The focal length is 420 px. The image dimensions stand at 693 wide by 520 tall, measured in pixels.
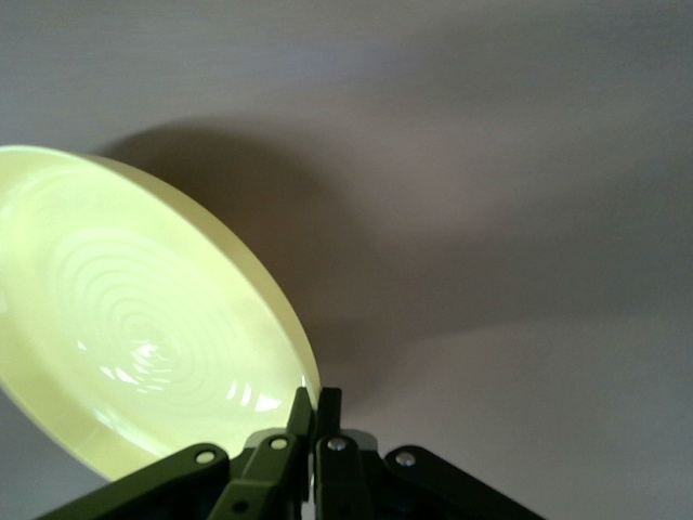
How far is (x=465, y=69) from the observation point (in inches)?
6.21

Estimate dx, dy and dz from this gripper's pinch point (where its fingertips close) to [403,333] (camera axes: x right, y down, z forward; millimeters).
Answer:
(38, -24, 49)

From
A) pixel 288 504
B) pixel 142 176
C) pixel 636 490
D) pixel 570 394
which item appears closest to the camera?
pixel 288 504

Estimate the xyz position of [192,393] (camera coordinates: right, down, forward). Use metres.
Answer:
(-0.076, 0.064, 0.203)

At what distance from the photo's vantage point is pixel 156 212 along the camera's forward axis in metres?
0.157

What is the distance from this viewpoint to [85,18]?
0.529ft

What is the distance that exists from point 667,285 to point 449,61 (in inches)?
5.58

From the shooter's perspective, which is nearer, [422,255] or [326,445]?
[326,445]

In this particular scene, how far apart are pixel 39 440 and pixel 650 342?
373mm

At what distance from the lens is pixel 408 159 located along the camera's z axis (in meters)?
0.174

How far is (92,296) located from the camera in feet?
0.616

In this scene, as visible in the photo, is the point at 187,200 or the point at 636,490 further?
the point at 636,490

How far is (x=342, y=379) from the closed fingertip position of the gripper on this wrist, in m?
0.066

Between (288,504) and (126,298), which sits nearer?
(288,504)

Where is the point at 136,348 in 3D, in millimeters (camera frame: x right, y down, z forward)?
(-101, 41, 198)

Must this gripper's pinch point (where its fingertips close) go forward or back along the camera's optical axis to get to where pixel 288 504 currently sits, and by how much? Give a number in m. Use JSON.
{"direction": "back", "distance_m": 0.058}

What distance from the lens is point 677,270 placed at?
0.186 metres

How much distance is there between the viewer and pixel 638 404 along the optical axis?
0.221 m

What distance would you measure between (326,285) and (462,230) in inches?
2.71

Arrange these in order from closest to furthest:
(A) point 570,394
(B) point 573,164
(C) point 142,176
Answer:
(C) point 142,176 → (B) point 573,164 → (A) point 570,394

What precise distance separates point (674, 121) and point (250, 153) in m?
0.168

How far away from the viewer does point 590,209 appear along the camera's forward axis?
17.7 centimetres

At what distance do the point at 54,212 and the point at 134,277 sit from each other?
4.0 cm

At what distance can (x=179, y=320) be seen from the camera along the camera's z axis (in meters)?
0.184

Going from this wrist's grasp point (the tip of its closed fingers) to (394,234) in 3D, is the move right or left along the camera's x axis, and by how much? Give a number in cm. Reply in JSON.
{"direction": "right", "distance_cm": 3.1}

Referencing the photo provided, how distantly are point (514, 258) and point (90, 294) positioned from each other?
0.193 meters

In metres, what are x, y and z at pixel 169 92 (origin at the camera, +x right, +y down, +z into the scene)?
(-0.074, -0.069, 0.171)
